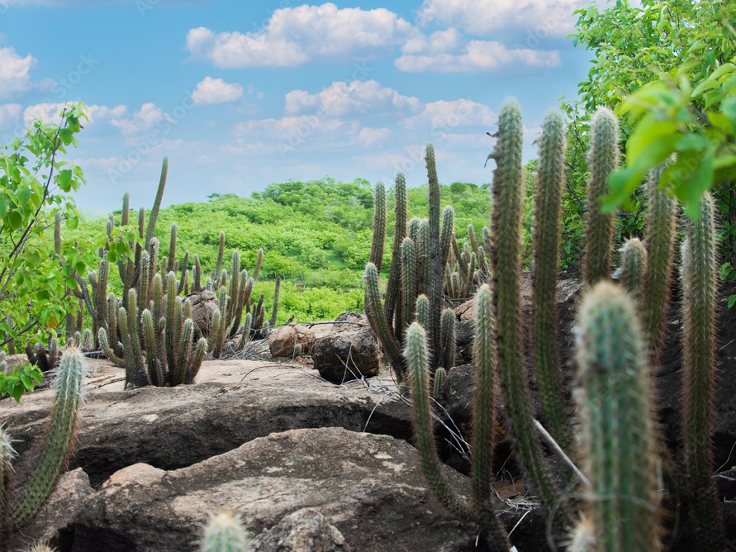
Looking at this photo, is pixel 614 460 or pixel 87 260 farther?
pixel 87 260

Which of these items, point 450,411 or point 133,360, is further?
point 133,360

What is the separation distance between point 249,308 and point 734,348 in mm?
10138

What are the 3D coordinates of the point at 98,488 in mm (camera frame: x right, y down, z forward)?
(-1760, 1390, 3617)

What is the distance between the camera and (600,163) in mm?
2514

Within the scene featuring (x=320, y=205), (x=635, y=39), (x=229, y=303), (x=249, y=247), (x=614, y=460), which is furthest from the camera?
(x=320, y=205)

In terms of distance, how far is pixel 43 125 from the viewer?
12.4 ft

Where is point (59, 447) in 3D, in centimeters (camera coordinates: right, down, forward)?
(-172, 96, 309)

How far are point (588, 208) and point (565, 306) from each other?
193 centimetres

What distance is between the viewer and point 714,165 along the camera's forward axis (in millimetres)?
1096

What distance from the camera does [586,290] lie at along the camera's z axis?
2.45m

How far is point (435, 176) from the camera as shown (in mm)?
4843

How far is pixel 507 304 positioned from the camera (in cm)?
228

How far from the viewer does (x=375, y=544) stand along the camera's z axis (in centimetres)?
267

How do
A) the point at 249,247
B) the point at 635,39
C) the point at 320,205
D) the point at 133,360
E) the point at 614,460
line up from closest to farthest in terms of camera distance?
the point at 614,460, the point at 635,39, the point at 133,360, the point at 249,247, the point at 320,205

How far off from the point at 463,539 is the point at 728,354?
203cm

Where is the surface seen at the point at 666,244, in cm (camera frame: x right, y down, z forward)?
(135, -14, 249)

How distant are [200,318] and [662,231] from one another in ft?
27.9

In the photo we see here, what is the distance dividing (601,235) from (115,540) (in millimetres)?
2877

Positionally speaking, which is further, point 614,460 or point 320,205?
point 320,205

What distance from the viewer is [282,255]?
23.3 meters

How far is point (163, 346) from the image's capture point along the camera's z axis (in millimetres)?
6478

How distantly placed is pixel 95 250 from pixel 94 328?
625 cm
